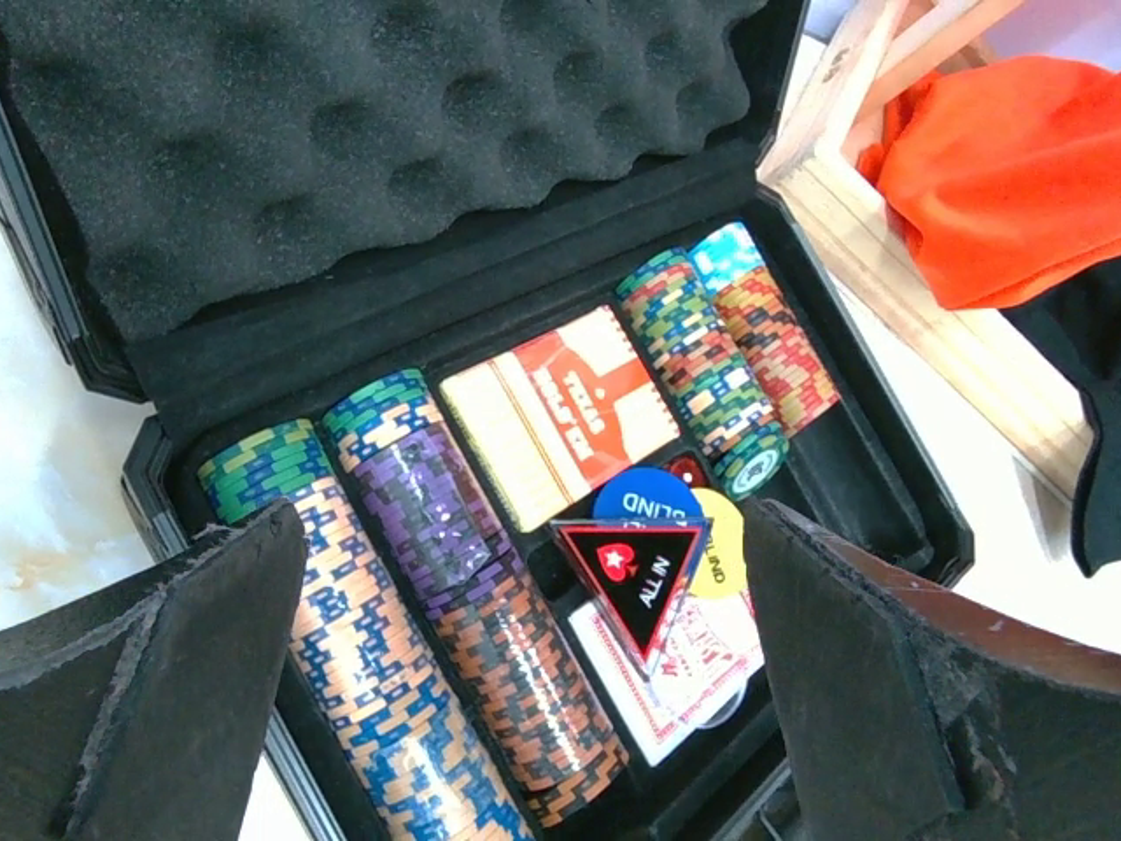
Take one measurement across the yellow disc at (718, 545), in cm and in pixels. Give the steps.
Real span ≈ 4.5 cm
Endpoints: (718, 493), (718, 598)
Apparent span = 598 - 493 = 105 px
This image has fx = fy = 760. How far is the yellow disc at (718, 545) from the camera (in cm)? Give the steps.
Distance = focal length · real span / apparent span = 760 · 4.5 / 105 = 32.6 cm
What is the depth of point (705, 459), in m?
0.340
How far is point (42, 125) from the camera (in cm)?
18.2
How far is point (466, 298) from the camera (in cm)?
27.5
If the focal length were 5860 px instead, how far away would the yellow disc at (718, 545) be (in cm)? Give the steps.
Distance = focal length · real span / apparent span = 5860 · 4.5 / 105 = 251.1 cm
